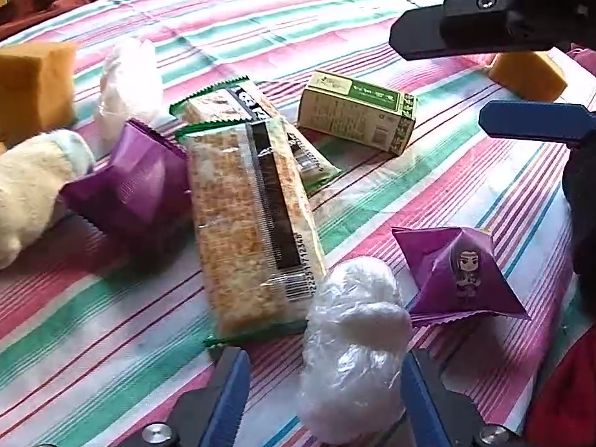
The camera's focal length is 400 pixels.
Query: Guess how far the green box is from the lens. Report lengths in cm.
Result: about 23.4 cm
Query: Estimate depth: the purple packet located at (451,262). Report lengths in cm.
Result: about 16.8 cm
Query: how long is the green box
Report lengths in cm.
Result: about 7.2 cm
